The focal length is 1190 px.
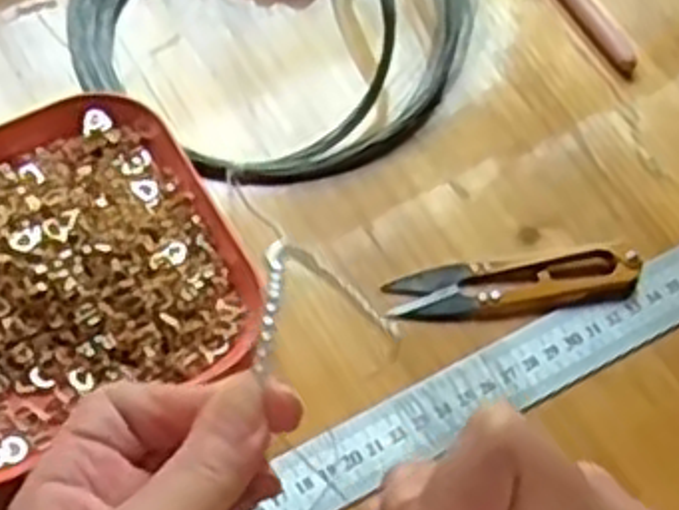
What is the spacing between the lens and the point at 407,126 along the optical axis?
20.18 inches

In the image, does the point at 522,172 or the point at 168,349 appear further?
the point at 522,172

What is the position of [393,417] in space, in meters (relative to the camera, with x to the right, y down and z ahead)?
(0.020, 0.061, 0.446)

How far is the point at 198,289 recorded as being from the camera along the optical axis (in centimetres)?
45.5

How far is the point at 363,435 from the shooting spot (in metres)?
0.441

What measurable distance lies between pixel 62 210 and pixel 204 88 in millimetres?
93

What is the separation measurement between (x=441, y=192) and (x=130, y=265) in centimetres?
13.3

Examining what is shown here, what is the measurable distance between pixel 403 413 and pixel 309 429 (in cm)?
3.6

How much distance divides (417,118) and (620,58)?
0.329 ft

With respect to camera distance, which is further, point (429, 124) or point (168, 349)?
point (429, 124)

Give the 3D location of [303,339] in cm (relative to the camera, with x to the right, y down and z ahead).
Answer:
(-1.4, 3.3, 46.2)

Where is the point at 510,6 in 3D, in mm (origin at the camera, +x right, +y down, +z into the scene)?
(80, -115, 550)

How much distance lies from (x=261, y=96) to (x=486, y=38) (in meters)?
0.107

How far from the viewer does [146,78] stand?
20.66 inches

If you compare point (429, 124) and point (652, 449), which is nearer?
point (652, 449)

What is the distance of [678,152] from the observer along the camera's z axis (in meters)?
0.512

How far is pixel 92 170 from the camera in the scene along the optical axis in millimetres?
485

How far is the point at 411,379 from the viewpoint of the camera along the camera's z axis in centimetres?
45.9

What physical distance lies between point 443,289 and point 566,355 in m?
0.055

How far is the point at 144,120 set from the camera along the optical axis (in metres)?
0.500

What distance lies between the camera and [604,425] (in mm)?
451
